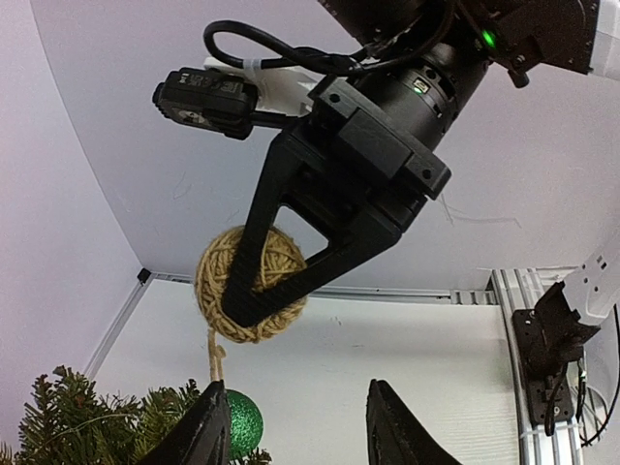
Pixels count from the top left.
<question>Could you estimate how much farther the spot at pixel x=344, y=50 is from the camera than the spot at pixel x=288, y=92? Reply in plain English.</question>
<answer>The camera's distance to the spot at pixel x=344, y=50 is greater than its distance to the spot at pixel x=288, y=92 by 20.7 cm.</answer>
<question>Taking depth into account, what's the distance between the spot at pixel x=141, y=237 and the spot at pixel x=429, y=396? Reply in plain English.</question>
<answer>Straight-line distance, the spot at pixel x=141, y=237 to the spot at pixel x=429, y=396: 61.9 cm.</answer>
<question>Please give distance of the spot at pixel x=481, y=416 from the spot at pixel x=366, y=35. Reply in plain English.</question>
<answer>The distance separating the spot at pixel x=481, y=416 and the spot at pixel x=366, y=35 is roughly 46.8 cm.</answer>
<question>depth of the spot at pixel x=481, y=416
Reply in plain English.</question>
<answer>Looking through the camera, the spot at pixel x=481, y=416 is about 35.6 cm away.</answer>
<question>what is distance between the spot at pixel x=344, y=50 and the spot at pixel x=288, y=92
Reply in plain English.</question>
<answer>The segment joining the spot at pixel x=344, y=50 and the spot at pixel x=288, y=92 has a length of 26.1 cm.</answer>
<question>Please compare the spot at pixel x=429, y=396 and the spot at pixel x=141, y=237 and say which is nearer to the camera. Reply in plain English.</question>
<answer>When the spot at pixel x=429, y=396 and the spot at pixel x=141, y=237 are compared by distance to the camera, the closer is the spot at pixel x=429, y=396.</answer>
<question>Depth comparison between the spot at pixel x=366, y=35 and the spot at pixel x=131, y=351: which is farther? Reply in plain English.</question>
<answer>Between the spot at pixel x=131, y=351 and the spot at pixel x=366, y=35, the one that lies farther from the camera is the spot at pixel x=131, y=351.</answer>
